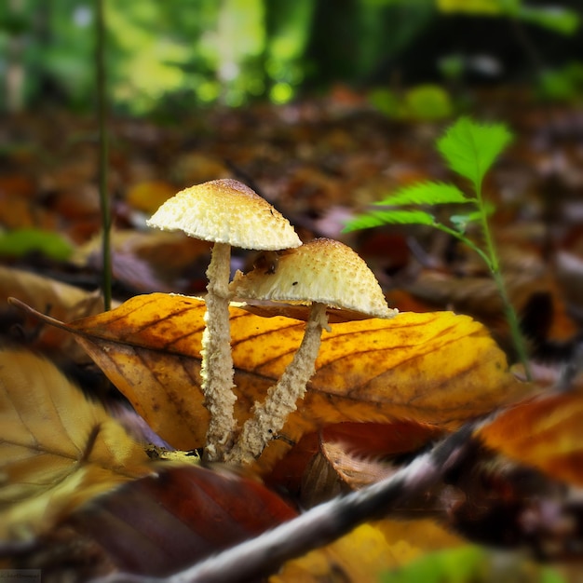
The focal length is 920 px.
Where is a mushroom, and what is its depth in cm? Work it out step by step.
Position in the image: (223, 229)
Edges: (217, 458), (225, 179)
Apparent size = sqrt((225 - 217)^2 + (458 - 179)^2) = 279 px
Real size: about 5.8 cm
Depth = focal length * real size / apparent size = 920 * 5.8 / 279 = 19.1 cm
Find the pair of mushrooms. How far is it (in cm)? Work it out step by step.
Position in the image: (270, 288)
Edges: (248, 187), (262, 450)
Apparent size = sqrt((262 - 248)^2 + (450 - 187)^2) = 263 px
Real size: about 5.5 cm
Depth = focal length * real size / apparent size = 920 * 5.5 / 263 = 19.2 cm
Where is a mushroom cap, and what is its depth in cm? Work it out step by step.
Position in the image: (316, 281)
Edges: (236, 276), (379, 285)
Apparent size = sqrt((379 - 236)^2 + (285 - 276)^2) = 143 px
Real size: about 3.0 cm
Depth = focal length * real size / apparent size = 920 * 3.0 / 143 = 19.3 cm
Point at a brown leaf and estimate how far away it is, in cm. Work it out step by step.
Position in the image: (263, 349)
Edges: (80, 342), (523, 386)
Apparent size = sqrt((523 - 80)^2 + (386 - 342)^2) = 445 px
Real size: about 10.3 cm
Depth = focal length * real size / apparent size = 920 * 10.3 / 445 = 21.3 cm
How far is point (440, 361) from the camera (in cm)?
21.4
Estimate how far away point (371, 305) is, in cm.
19.2
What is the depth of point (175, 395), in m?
0.21
